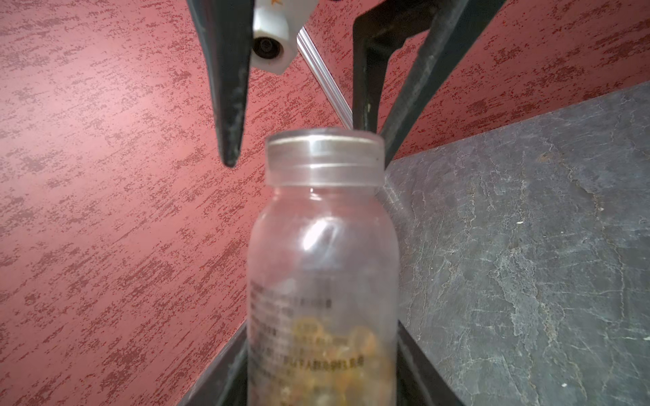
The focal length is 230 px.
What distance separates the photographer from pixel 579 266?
20.7cm

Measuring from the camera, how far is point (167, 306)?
1.459ft

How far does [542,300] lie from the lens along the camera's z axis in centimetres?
20.4

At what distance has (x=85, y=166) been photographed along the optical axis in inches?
15.49

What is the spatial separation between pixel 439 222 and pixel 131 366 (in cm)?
58.2

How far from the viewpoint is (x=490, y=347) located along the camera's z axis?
0.20m

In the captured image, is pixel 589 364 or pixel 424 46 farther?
pixel 589 364

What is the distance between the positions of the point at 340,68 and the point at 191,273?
0.64 meters

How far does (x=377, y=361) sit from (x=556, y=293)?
0.24 meters

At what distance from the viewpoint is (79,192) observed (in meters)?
0.39

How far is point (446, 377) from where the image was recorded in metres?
0.20

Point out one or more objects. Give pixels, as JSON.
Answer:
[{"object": "clear bottle", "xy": [324, 263]}]

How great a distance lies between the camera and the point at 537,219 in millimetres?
266

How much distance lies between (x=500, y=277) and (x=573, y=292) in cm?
5.3

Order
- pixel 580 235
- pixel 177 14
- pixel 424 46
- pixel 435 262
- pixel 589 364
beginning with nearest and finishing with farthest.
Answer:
pixel 424 46
pixel 589 364
pixel 580 235
pixel 435 262
pixel 177 14

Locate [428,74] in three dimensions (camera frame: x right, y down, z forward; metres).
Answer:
(0.037, -0.041, 0.079)

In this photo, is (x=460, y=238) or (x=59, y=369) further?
(x=59, y=369)

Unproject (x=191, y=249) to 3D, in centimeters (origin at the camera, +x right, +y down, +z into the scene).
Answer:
(-27.3, 9.3, 47.6)
